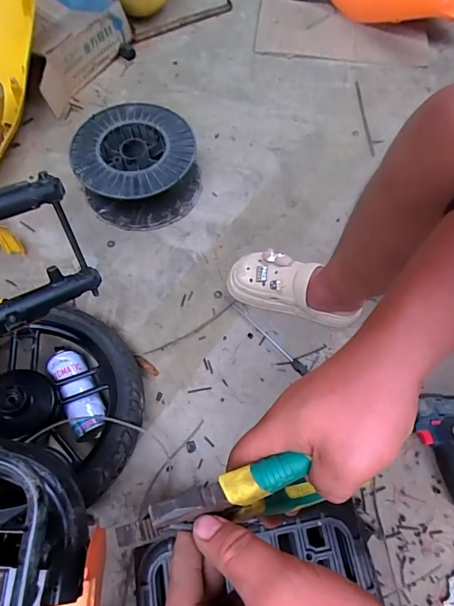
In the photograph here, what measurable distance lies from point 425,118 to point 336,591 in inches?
13.65

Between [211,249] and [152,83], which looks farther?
[152,83]

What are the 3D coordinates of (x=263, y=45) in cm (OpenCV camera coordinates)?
(12.5, -85.7, 139.1)

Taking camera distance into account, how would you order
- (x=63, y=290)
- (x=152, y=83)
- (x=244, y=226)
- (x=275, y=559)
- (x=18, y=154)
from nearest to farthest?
1. (x=275, y=559)
2. (x=63, y=290)
3. (x=244, y=226)
4. (x=18, y=154)
5. (x=152, y=83)

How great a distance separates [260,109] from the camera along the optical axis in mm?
1228

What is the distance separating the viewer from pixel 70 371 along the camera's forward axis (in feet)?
2.402

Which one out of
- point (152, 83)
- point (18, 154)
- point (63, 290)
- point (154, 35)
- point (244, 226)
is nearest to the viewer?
point (63, 290)

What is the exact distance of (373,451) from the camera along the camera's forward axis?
0.205m

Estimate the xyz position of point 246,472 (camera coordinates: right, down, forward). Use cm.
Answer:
(1.2, 10.2, 23.3)

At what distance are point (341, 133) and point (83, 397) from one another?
983mm

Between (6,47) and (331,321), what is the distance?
106.9 cm

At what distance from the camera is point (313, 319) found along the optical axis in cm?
83.4

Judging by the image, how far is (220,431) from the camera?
0.738 metres

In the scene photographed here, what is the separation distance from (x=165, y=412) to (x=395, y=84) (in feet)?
3.959

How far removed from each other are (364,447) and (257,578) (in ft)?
0.273

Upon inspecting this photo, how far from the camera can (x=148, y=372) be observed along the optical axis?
0.781 m

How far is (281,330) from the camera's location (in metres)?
0.826

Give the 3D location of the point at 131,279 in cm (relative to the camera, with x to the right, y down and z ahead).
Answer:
(-21.0, -5.0, 89.8)

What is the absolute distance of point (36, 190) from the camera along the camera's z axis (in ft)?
1.702

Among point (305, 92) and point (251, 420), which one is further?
point (305, 92)

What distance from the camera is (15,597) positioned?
34.4 centimetres

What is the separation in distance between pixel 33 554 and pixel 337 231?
2.779 ft
